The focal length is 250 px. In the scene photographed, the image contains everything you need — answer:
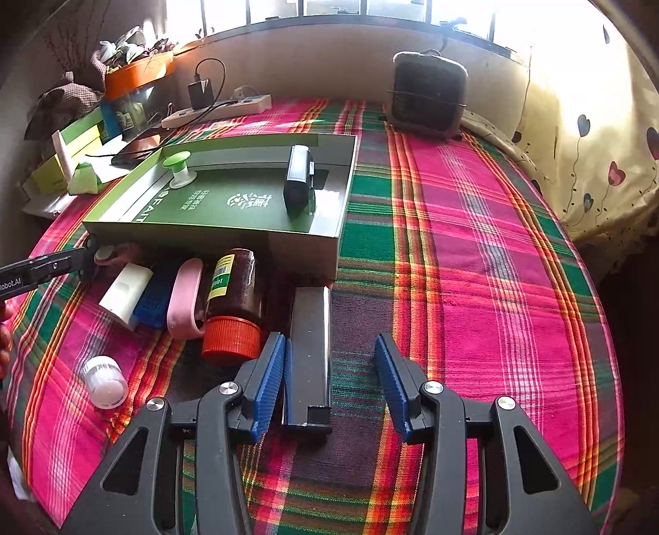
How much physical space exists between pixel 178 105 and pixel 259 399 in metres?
0.840

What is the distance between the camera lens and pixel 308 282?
0.152 meters

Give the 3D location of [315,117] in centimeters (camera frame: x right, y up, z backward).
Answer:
(-2.1, 26.7, -36.7)

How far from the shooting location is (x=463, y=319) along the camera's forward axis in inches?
5.32

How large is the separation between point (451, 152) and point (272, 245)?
0.299 m

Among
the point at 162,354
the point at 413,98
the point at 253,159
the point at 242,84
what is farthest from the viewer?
the point at 242,84

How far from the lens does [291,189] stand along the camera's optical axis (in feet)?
0.589

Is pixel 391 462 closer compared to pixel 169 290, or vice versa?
pixel 391 462

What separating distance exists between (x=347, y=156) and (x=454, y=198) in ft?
0.369

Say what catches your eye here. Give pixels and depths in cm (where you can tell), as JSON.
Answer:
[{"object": "power strip", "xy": [218, 109], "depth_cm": 39.6}, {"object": "brown bottle", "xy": [235, 301], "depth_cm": 11.0}, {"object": "white jar", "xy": [105, 383]}, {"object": "dark metal bar", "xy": [311, 350], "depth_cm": 11.4}]

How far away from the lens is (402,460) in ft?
0.294

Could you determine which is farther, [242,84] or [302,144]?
[242,84]

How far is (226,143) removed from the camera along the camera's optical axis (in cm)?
23.3

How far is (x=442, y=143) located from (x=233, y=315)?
14.43 inches

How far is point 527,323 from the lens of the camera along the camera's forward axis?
0.130 meters

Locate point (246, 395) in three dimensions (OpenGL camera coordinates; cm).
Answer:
(-2.7, -3.9, -7.4)

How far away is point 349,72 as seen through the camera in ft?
1.388

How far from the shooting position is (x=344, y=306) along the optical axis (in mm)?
143
